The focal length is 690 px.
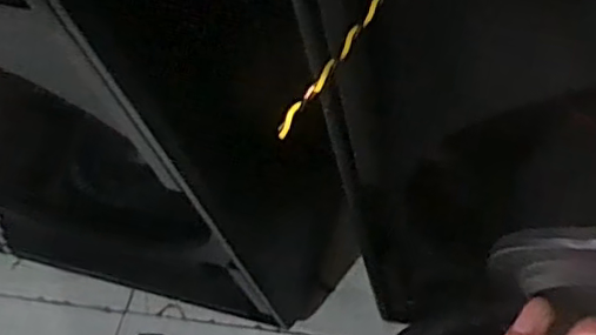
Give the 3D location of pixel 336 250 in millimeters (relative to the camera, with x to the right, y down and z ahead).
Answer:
(45, 89, 760)

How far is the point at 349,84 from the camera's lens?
377mm

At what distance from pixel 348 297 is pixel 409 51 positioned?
1.533 feet

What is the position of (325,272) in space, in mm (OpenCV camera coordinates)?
(32, 110, 755)

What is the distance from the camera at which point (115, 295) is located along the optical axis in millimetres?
816

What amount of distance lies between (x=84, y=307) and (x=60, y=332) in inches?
1.29

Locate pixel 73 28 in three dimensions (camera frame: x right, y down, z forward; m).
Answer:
(-0.103, -0.066, 0.336)

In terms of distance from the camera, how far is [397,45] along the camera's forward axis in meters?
0.365

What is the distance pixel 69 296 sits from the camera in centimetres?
81.5

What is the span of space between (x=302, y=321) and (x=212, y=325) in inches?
3.99

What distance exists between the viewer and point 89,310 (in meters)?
0.811

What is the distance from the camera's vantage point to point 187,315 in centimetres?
79.2

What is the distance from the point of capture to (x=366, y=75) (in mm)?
374

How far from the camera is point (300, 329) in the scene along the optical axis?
75.2cm

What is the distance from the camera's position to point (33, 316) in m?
0.812
